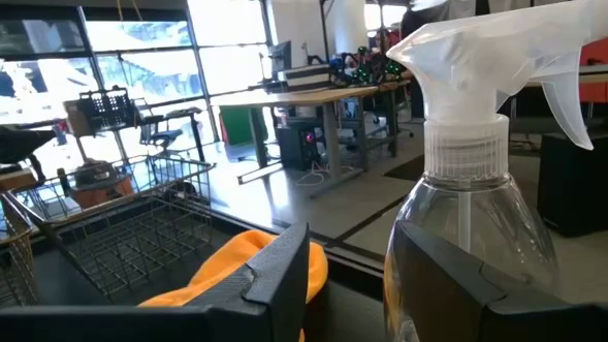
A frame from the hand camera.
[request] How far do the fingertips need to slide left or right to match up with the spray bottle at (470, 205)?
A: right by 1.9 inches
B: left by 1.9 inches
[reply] A
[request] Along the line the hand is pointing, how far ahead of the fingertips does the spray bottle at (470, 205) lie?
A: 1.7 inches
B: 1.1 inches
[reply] B
